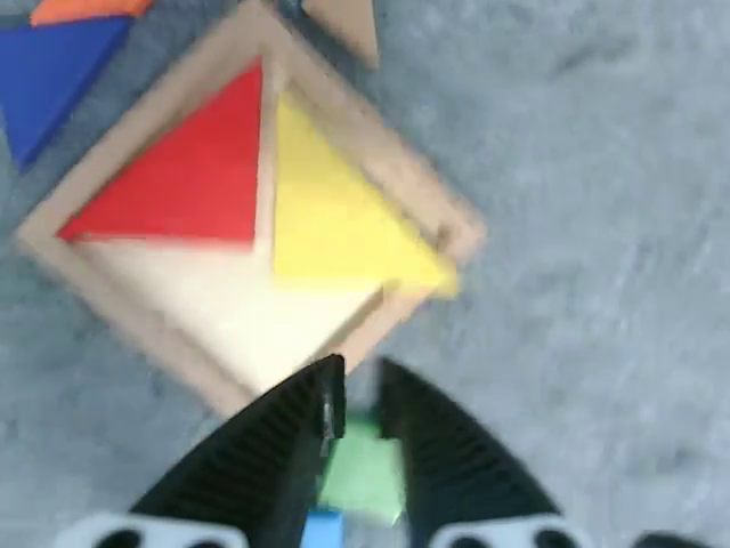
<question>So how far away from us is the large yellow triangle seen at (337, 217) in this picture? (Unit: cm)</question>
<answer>about 19.1cm</answer>
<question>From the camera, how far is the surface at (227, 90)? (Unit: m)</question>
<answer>about 0.182m</answer>
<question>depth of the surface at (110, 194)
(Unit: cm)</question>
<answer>about 18.3cm</answer>
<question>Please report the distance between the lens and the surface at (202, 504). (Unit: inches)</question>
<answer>about 3.2in</answer>
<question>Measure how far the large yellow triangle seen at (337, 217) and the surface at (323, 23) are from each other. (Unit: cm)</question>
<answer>about 7.0cm</answer>
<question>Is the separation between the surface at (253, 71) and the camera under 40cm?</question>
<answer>yes</answer>
